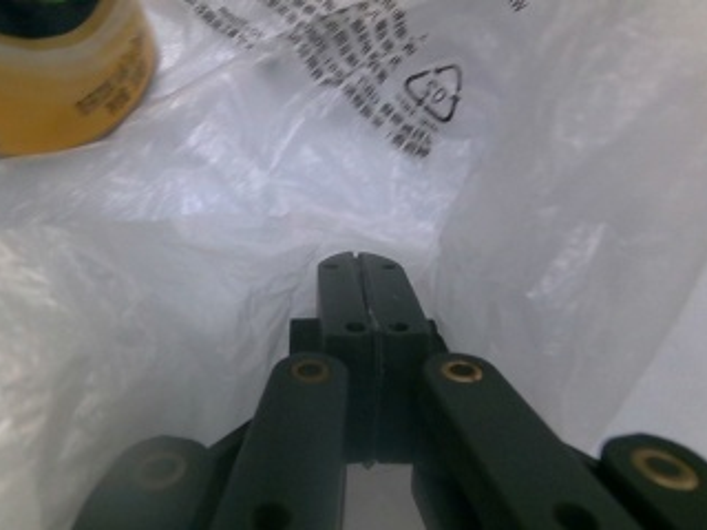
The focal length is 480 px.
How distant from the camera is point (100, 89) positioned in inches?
4.51

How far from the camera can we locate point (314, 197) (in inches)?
5.18

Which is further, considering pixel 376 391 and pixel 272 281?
pixel 272 281

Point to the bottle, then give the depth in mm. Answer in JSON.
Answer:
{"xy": [12, 76], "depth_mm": 94}

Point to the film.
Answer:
(210, 274)

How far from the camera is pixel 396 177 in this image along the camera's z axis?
0.136 metres

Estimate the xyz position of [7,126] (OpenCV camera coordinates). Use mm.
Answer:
(-81, -33, 106)

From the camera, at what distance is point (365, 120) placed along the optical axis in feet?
0.446

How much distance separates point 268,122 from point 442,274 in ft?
0.226

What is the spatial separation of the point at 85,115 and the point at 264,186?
0.049 meters

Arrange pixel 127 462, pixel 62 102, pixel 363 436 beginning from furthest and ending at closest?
pixel 62 102, pixel 363 436, pixel 127 462

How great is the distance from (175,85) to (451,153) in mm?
85

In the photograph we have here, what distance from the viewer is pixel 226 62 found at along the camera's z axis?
142 mm

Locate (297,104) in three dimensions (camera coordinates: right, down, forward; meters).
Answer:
(-0.018, -0.049, 0.147)

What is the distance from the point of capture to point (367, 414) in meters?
0.078

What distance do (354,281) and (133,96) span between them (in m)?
0.085

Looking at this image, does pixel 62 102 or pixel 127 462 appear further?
pixel 62 102

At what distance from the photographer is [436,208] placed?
141 mm

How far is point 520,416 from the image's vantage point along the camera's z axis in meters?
0.063
